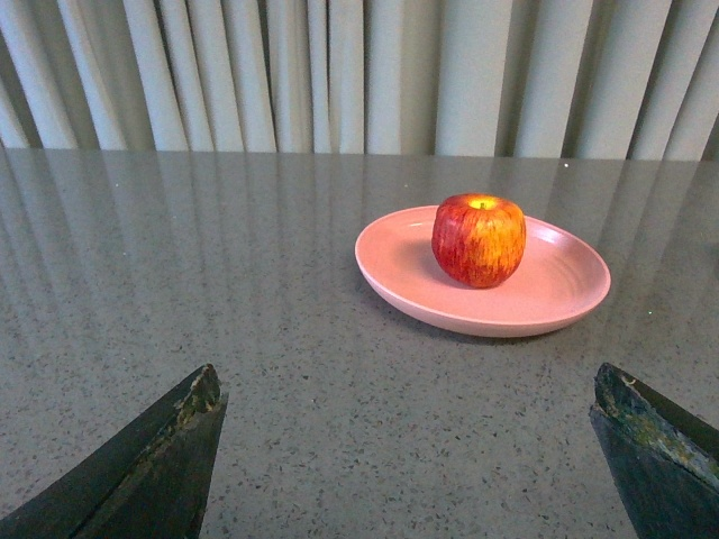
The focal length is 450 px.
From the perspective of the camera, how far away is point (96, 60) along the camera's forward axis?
64.8 cm

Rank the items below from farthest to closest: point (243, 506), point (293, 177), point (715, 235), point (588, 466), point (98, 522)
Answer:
point (293, 177) > point (715, 235) > point (588, 466) > point (243, 506) > point (98, 522)

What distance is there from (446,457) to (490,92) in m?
0.603

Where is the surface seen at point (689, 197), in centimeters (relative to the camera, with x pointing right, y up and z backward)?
(42.9, 10.3, -57.8)

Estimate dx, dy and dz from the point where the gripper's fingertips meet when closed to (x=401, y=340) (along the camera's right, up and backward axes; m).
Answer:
(0.019, -0.022, -0.198)

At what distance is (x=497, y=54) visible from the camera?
2.114 ft

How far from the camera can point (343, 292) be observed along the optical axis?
13.89 inches

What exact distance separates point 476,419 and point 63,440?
0.701ft

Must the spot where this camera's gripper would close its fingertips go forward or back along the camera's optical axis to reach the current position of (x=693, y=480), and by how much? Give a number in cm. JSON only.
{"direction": "back", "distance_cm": 2.9}

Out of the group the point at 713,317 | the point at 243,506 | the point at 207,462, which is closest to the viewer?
the point at 207,462

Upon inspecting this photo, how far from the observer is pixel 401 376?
27.0 centimetres

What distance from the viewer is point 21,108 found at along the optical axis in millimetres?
694

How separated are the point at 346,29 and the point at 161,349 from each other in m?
0.517

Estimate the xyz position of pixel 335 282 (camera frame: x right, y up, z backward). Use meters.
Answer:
(-0.020, -0.005, -0.365)

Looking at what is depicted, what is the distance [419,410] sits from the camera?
0.246 metres

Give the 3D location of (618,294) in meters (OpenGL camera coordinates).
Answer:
(0.209, -0.015, -0.360)

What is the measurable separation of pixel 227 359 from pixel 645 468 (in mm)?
240

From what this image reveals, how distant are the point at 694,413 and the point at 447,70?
57.6 cm

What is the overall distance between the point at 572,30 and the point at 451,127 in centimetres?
20.7

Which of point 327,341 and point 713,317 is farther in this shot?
point 713,317

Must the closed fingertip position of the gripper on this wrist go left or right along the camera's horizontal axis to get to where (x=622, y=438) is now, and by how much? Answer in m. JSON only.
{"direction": "right", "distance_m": 0.043}

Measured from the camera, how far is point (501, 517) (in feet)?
0.635

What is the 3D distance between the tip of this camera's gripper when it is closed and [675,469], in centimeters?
5.3

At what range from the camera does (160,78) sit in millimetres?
652

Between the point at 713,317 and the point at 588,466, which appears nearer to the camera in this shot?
the point at 588,466

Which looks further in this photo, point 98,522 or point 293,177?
point 293,177

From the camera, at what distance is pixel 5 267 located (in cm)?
37.8
